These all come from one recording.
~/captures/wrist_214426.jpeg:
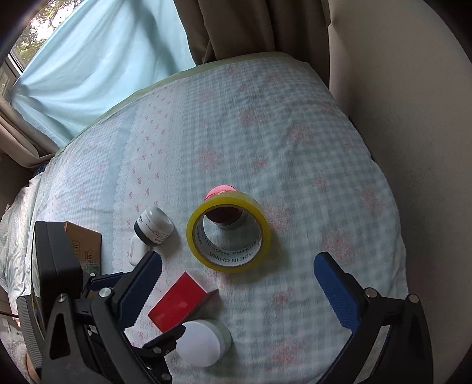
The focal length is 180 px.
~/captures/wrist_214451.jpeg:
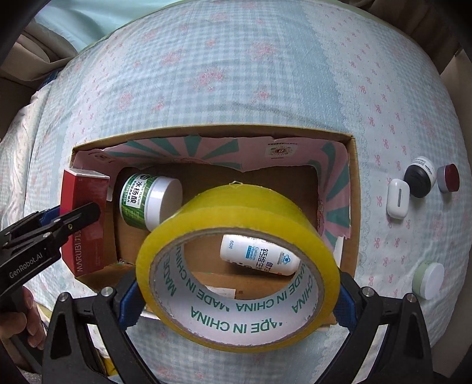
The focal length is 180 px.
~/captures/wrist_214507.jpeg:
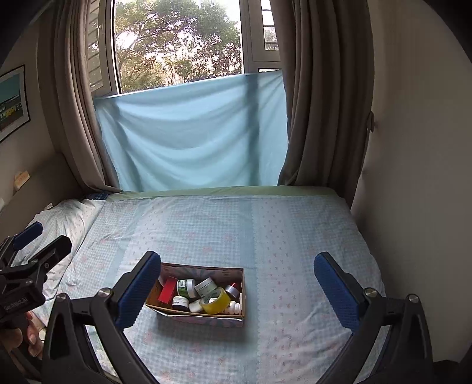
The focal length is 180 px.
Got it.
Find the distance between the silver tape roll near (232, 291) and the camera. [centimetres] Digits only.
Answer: 54.5
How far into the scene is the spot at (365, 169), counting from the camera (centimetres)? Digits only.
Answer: 83.9
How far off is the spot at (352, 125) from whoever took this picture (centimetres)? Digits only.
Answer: 76.9
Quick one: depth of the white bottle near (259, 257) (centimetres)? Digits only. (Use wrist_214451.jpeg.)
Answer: 17.5
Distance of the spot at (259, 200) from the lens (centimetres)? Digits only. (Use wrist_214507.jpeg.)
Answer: 93.2
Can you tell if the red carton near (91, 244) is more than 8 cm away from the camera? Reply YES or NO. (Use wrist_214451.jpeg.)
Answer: YES
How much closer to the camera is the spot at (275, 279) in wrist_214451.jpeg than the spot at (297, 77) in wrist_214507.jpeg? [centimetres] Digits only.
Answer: 44.6
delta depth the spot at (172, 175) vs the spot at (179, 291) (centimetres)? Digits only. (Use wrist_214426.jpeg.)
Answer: 11.3
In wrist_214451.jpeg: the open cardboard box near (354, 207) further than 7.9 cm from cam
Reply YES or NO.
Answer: YES
